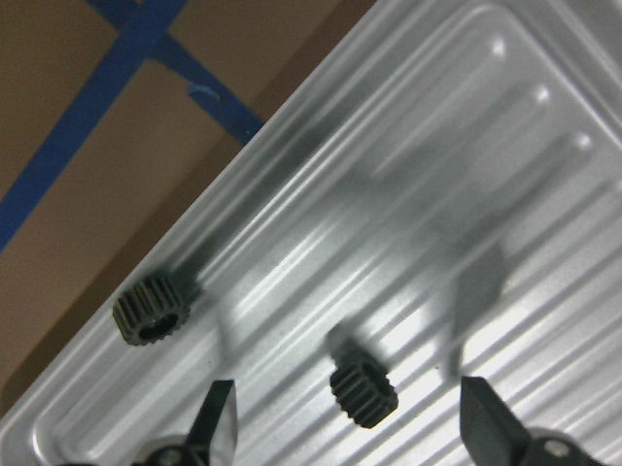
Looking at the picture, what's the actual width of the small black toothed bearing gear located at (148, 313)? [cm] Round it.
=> Close to 2 centimetres.
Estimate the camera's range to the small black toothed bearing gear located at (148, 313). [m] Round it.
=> Its depth is about 0.14 metres.
